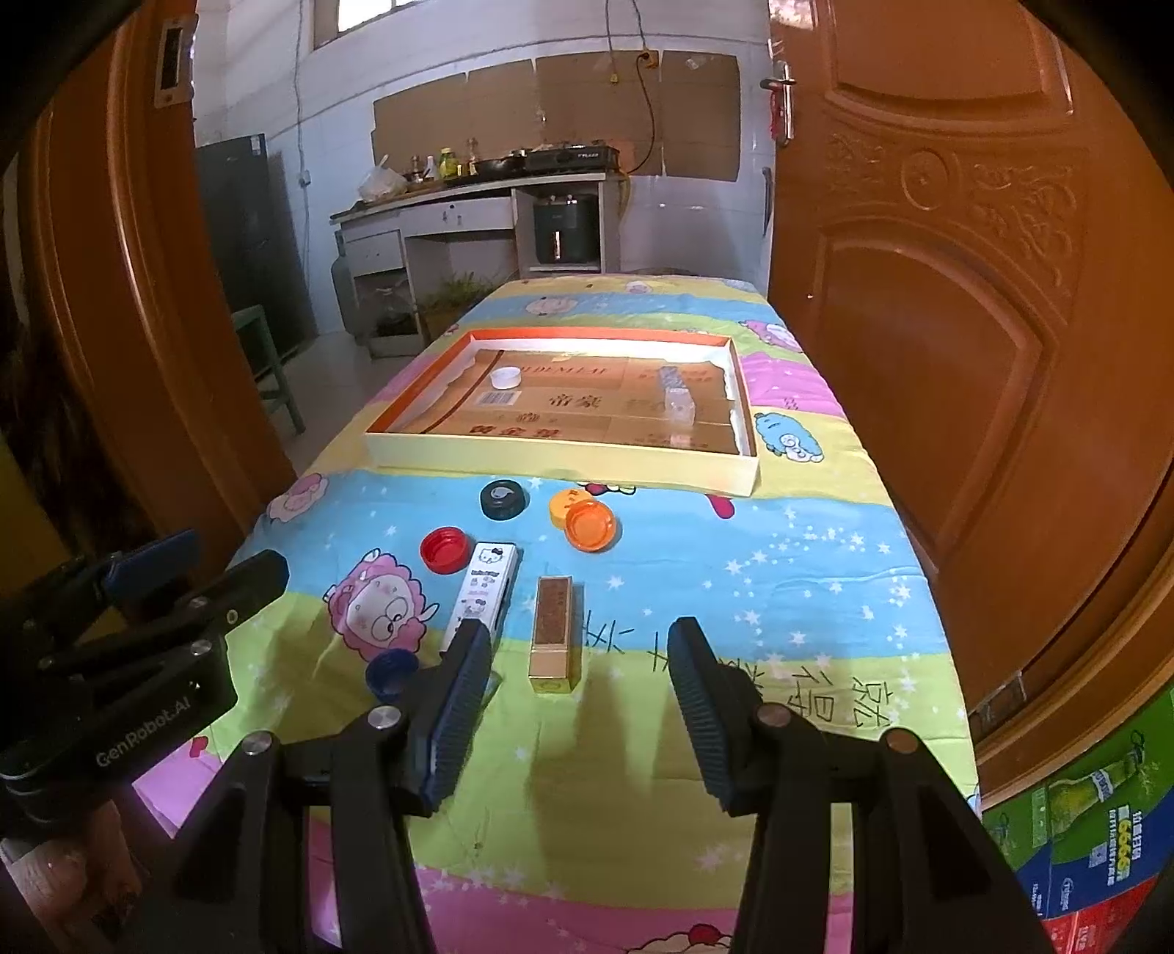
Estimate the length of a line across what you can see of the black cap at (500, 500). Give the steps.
Actual span ≈ 3.3 cm
Endpoints: (480, 500), (529, 500)
Apparent span = 529 - 480 = 49 px
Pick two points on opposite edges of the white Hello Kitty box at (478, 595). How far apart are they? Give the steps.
Actual span ≈ 3.0 cm
Endpoints: (459, 590), (510, 605)
Apparent span = √((510 - 459)² + (605 - 590)²) = 53 px
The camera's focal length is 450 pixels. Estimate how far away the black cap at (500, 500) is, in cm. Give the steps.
Distance = focal length × actual span / apparent span = 450 × 3.3 / 49 = 30.3 cm
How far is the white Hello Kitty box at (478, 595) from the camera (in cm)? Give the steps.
Distance = focal length × actual span / apparent span = 450 × 3.0 / 53 = 25.5 cm
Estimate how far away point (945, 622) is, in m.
0.48
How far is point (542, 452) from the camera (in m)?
0.31
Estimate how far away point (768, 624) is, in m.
0.23
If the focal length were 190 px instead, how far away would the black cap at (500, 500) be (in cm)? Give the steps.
Distance = focal length × actual span / apparent span = 190 × 3.3 / 49 = 12.8 cm
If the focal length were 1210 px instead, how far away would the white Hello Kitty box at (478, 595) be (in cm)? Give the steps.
Distance = focal length × actual span / apparent span = 1210 × 3.0 / 53 = 68.5 cm
